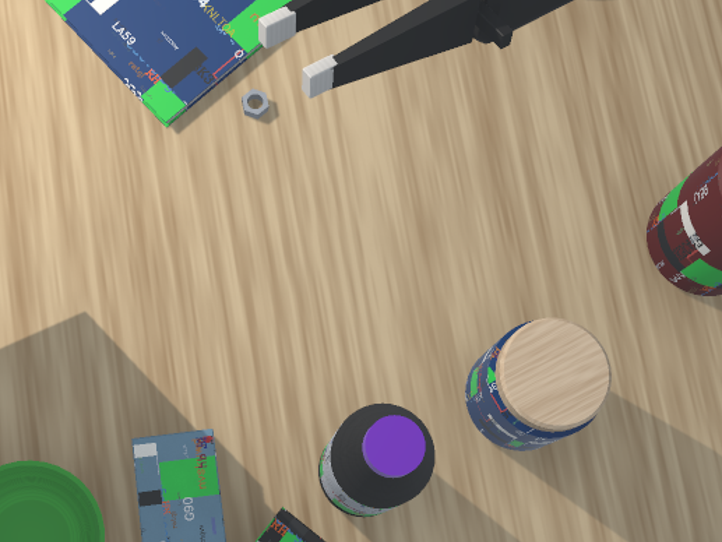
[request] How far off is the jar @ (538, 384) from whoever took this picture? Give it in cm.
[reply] 68.2 cm
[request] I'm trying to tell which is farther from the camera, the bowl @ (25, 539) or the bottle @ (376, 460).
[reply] the bowl
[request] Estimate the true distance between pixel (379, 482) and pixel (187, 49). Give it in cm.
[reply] 32.9 cm
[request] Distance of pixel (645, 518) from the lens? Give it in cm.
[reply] 76.5 cm
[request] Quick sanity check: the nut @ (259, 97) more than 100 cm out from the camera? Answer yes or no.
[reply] no
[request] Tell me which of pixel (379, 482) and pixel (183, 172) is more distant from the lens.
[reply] pixel (183, 172)
